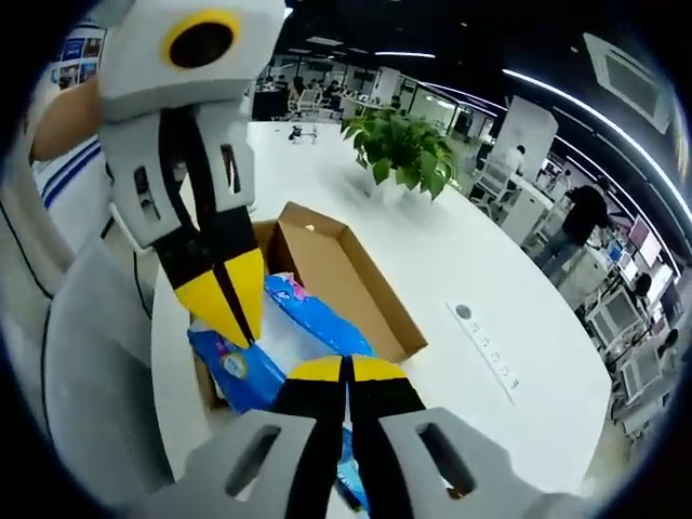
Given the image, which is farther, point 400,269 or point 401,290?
point 400,269

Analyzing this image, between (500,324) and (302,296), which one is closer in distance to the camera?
(302,296)

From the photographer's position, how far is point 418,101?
5.16m

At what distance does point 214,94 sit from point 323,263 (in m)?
0.33

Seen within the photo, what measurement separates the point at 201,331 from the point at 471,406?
0.41 m

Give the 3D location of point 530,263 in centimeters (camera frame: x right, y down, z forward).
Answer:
(73.9, 3.1, 69.9)

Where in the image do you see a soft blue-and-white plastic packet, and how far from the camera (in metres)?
[308, 330], 0.125 metres

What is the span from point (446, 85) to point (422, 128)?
6279 millimetres

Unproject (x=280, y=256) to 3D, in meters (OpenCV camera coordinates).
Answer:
(-0.116, 0.002, 0.386)

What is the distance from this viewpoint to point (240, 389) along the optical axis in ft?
0.33

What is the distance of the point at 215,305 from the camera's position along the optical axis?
9.0 cm

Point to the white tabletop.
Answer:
(455, 260)

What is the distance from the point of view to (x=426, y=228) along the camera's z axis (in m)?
0.67

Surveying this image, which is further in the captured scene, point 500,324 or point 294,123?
point 294,123

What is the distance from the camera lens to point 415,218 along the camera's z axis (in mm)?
698

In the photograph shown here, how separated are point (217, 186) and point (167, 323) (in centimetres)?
33.9

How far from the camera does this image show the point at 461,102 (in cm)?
457.3

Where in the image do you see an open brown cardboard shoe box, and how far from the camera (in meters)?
(356, 283), 0.412 meters

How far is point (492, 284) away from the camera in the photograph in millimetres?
541

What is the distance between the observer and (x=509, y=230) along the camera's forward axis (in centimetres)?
244.5
